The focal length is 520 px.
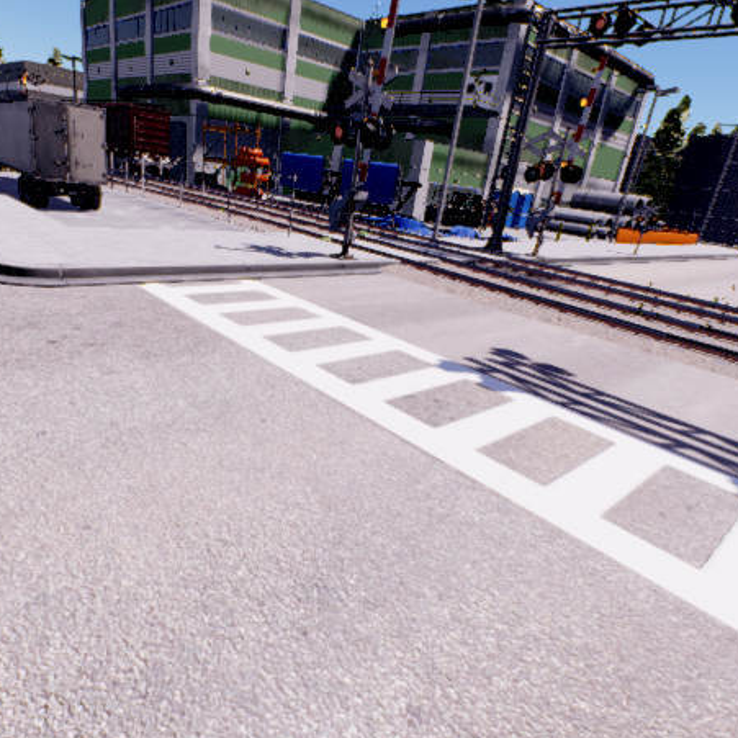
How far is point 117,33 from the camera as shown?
47.2m

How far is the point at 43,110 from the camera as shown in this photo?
60.2 ft

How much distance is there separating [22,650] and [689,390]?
9.86m

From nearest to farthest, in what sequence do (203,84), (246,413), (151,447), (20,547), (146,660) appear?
(146,660) < (20,547) < (151,447) < (246,413) < (203,84)

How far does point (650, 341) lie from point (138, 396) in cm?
1062

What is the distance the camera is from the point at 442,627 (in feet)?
11.3

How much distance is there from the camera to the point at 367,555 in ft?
13.1

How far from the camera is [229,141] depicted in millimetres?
42165

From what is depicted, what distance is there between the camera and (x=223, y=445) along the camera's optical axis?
5.13 meters

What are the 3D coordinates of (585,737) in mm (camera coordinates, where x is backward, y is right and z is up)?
(-2921, 1167, -2011)

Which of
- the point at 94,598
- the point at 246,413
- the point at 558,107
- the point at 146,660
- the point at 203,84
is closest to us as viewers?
the point at 146,660

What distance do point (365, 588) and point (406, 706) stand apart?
2.86ft

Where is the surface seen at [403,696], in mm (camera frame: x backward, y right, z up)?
(-2940, 186, -1846)

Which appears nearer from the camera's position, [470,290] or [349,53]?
[470,290]

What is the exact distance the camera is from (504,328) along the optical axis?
11.6 m

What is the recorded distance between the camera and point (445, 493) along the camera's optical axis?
4.99 metres

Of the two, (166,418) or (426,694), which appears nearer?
(426,694)

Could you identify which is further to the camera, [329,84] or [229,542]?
[329,84]

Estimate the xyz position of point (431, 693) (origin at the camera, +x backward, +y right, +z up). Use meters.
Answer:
(-2.99, 0.35, -1.85)

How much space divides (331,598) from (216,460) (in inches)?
75.6

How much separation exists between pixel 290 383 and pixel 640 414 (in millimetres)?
5010

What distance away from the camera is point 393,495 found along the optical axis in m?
4.82

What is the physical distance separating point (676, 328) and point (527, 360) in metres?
6.45
